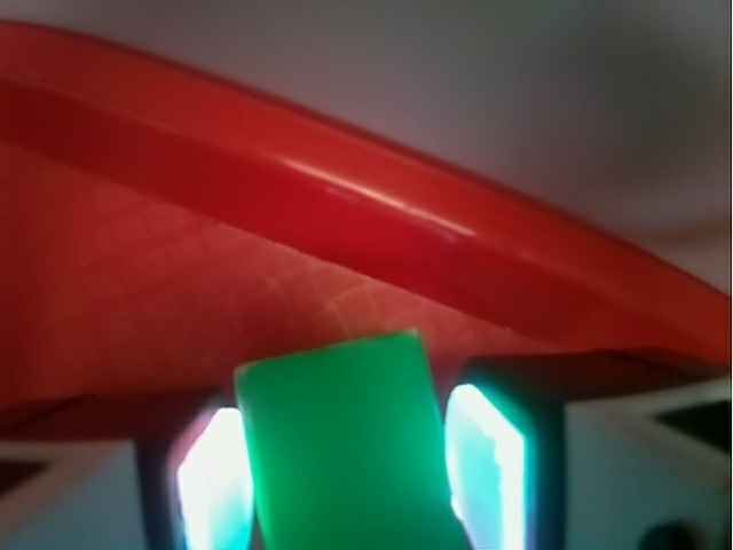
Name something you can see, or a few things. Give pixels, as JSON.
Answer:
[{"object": "green block", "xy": [343, 441]}]

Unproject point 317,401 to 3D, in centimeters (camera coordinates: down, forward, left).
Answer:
(1.5, 4.7, 0.4)

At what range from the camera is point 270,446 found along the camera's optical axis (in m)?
0.046

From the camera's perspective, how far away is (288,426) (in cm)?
4.6

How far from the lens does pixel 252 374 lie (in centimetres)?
4.7

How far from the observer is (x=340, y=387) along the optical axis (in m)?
0.047

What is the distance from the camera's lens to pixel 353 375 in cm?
4.8

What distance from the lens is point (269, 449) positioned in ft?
0.152

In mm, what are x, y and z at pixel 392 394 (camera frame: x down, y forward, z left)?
(14, 48, -6)

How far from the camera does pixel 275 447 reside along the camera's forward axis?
0.151 ft

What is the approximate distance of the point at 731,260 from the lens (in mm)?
68
